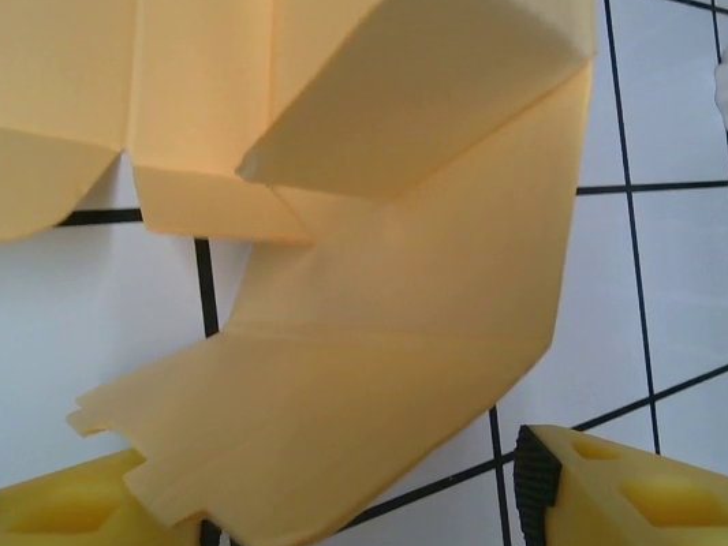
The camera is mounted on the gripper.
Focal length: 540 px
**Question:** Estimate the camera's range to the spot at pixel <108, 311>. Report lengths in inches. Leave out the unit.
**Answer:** 5.3

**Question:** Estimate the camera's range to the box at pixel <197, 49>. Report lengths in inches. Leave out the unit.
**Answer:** 5.8

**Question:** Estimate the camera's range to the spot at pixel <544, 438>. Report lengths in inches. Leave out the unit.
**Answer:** 3.3

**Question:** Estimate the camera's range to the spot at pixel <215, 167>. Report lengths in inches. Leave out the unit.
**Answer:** 5.9

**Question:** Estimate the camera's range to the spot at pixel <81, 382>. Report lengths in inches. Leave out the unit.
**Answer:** 5.2

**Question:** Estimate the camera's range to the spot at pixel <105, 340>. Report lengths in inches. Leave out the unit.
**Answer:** 5.3

